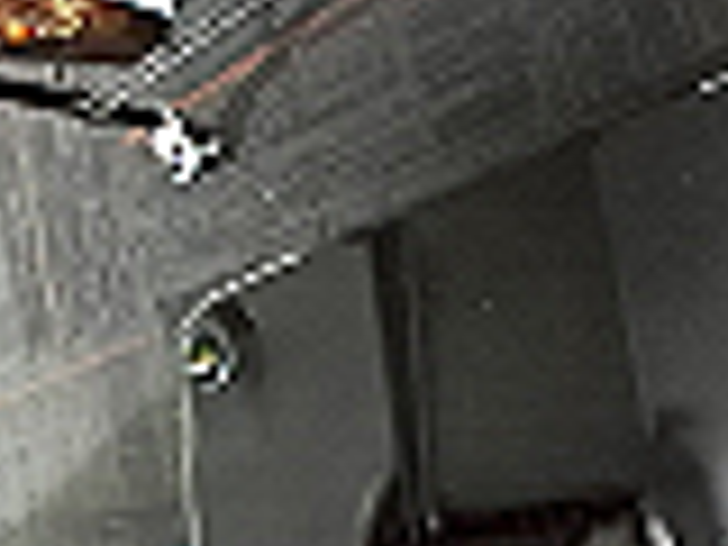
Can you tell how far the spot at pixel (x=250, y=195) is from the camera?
1.078 m
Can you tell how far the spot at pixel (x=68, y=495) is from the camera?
1.299 m
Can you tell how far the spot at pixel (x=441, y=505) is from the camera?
0.578 m
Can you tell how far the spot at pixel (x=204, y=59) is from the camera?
1.141 m
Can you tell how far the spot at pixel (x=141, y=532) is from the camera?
1.184 m
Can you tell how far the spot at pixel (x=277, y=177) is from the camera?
1.048 m
